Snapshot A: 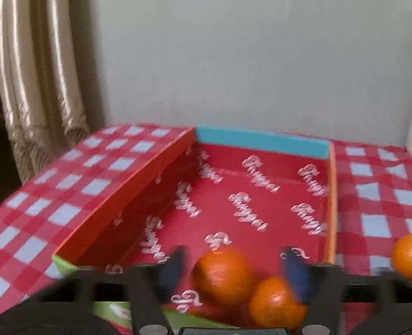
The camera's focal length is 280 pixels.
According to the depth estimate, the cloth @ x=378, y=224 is twenty-four centimetres from the camera.
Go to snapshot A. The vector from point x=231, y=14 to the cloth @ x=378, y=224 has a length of forty-two centimetres.
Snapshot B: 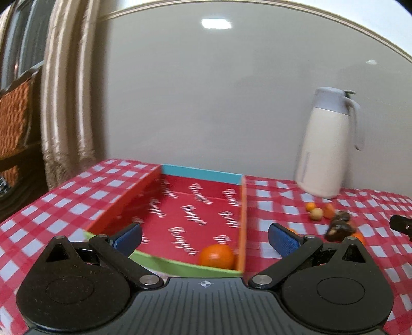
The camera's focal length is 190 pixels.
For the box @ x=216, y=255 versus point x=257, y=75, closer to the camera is the box @ x=216, y=255.
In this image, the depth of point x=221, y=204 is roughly thirty-seven centimetres.
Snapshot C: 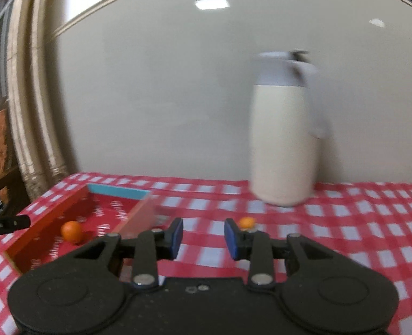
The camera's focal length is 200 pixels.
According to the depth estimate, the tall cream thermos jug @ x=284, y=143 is thirty centimetres from the camera.
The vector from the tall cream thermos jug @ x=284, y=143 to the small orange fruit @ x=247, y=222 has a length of fourteen centimetres.
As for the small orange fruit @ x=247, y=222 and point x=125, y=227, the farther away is the small orange fruit @ x=247, y=222.
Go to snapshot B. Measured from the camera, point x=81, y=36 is forty-two centimetres away.
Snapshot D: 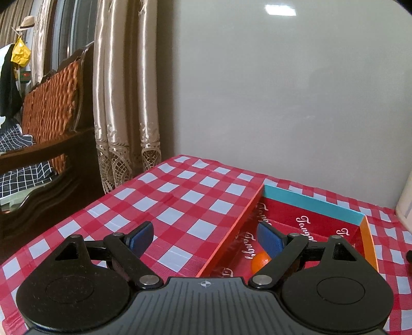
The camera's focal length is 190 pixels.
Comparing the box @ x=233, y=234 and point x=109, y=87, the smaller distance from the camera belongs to the box @ x=233, y=234.
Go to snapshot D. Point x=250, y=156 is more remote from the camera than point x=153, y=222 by twenty-one centimetres.
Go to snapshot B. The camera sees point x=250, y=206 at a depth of thirty-seven centimetres.
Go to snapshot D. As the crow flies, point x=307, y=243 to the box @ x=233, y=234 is eleven centimetres.
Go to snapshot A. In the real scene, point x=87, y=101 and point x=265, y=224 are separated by fifty-seven centimetres, point to point.
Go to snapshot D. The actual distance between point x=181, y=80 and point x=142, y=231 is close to forty-nine centimetres.
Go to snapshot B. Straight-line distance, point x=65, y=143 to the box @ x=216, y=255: sixty-one centimetres.
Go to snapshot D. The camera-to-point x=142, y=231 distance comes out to twelve centimetres.
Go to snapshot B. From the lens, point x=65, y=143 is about fifty-one centimetres away.
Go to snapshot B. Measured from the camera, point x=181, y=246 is twenty-five centimetres away.
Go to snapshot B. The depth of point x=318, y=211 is thirty-two centimetres.
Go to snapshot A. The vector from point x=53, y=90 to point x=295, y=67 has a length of fifty-two centimetres.
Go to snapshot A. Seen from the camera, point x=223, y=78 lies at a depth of fifty-one centimetres.
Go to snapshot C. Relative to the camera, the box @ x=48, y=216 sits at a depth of twenty-seven centimetres.
